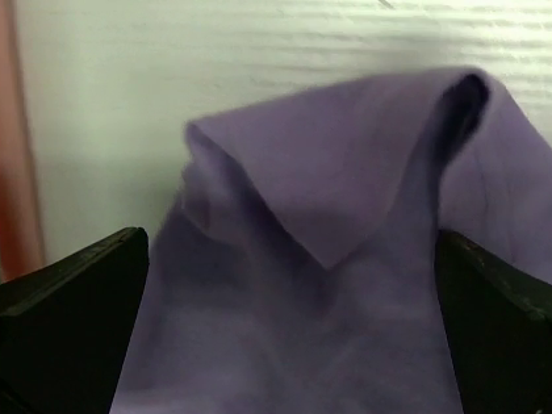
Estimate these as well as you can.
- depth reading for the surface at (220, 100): 15.8 centimetres.
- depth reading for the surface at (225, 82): 15.6 centimetres.
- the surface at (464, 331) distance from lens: 12.0 centimetres.
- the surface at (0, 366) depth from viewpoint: 8.5 centimetres.
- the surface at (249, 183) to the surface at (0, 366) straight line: 8.8 centimetres.
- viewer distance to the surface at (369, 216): 15.0 centimetres.
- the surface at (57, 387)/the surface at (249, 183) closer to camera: The surface at (57, 387).
